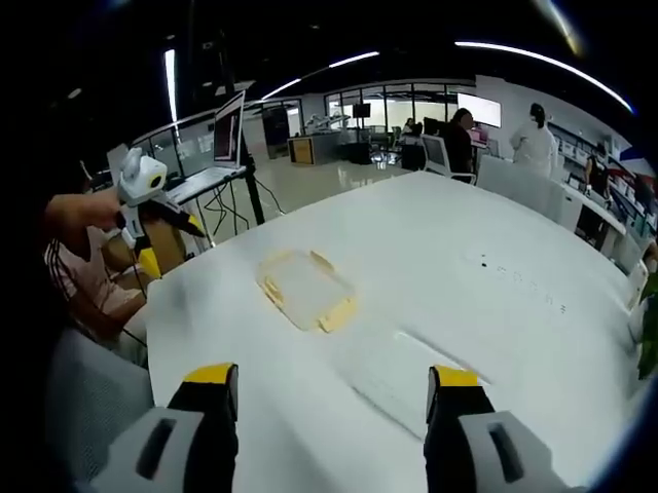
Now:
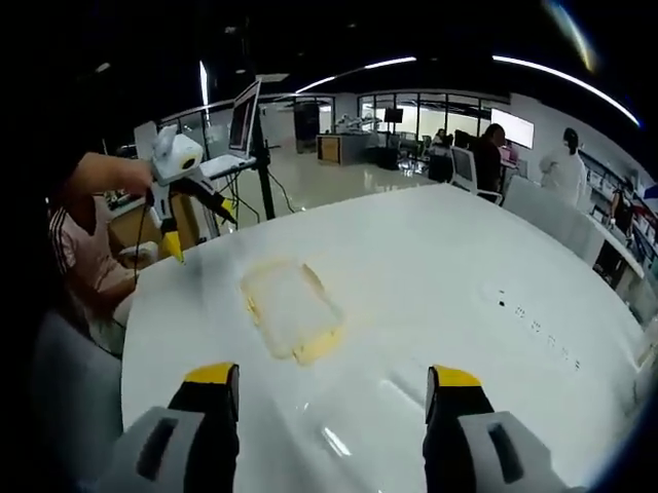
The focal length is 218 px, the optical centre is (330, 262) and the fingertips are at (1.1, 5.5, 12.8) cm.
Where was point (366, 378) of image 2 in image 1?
[384, 333]
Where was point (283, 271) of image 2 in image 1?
[294, 260]
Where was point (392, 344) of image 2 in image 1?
[399, 305]
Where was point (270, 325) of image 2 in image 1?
[293, 304]
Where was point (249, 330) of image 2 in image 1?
[272, 313]
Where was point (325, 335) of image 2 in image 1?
[342, 303]
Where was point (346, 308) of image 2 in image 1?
[356, 282]
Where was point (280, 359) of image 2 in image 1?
[306, 331]
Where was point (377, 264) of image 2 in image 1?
[373, 245]
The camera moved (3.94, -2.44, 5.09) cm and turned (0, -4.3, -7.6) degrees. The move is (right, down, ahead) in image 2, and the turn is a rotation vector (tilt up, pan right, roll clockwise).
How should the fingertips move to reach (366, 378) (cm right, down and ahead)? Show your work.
Match in image 1: (384, 333)
Lens distortion: too large to triangulate
Depth by eye ≈ 21.2 cm
Right of the camera ≈ 4.0 cm
Down from the camera ≈ 12.7 cm
Offset = (right, down, depth) − fingertips = (4.0, 12.7, 21.2) − (1.1, 5.5, 12.8) = (2.9, 7.2, 8.4) cm
Would closing now pinch that exact spot? no
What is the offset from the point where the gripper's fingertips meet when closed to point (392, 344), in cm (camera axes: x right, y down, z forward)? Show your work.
Match in image 1: (399, 305)
Lens distortion: too large to triangulate
Depth by eye ≈ 24.5 cm
Right of the camera ≈ 7.6 cm
Down from the camera ≈ 10.0 cm
Offset = (right, down, depth) − fingertips = (7.6, 10.0, 24.5) − (1.1, 5.5, 12.8) = (6.5, 4.5, 11.7) cm
Would closing now pinch that exact spot? no
